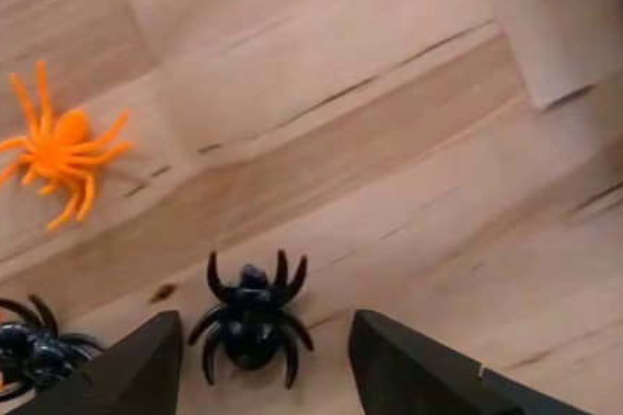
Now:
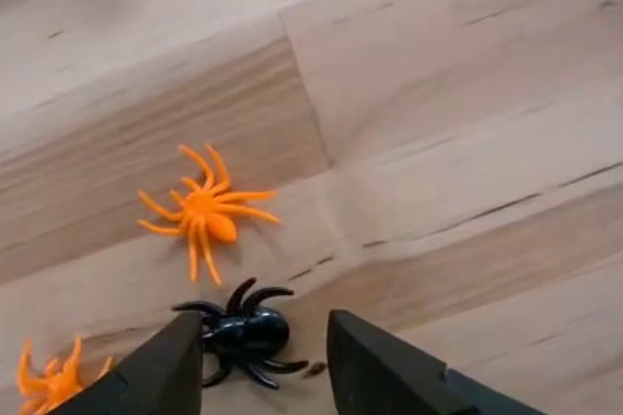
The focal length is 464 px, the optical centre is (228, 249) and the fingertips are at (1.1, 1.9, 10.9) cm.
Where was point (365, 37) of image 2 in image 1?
out of view
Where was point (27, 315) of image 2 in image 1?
out of view
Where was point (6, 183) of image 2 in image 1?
out of view
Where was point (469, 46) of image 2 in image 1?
out of view
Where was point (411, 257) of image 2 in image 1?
[250, 158]
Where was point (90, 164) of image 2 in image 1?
out of view
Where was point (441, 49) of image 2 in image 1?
out of view
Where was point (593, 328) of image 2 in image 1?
[441, 213]
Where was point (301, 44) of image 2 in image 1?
out of view
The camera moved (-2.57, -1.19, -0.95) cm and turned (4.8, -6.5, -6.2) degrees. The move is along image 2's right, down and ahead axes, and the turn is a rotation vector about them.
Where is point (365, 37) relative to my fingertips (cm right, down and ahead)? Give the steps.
Match in image 1: out of view, so can't triangulate
Depth by eye: about 11.2 cm
Right of the camera = (x - centre x) * depth / focal length = (365 - 228) * 11.2 / 464 = 3.3 cm
Down from the camera = (y - centre y) * depth / focal length = (37 - 249) * 11.2 / 464 = -5.1 cm
From the fingertips = (right, down, depth) - fingertips = (3.3, -5.1, 11.2) - (1.1, 1.9, 10.9) = (2.2, -7.0, 0.3) cm
Would the fingertips close on that exact spot? no
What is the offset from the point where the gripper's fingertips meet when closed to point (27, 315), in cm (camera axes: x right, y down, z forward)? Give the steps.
Match in image 1: out of view, so can't triangulate
Depth by eye: about 12.6 cm
Right of the camera = (x - centre x) * depth / focal length = (27 - 228) * 12.6 / 464 = -5.5 cm
Down from the camera = (y - centre y) * depth / focal length = (315 - 249) * 12.6 / 464 = 1.8 cm
From the fingertips = (right, down, depth) - fingertips = (-5.5, 1.8, 12.6) - (1.1, 1.9, 10.9) = (-6.6, -0.1, 1.7) cm
Would the fingertips close on that exact spot? no
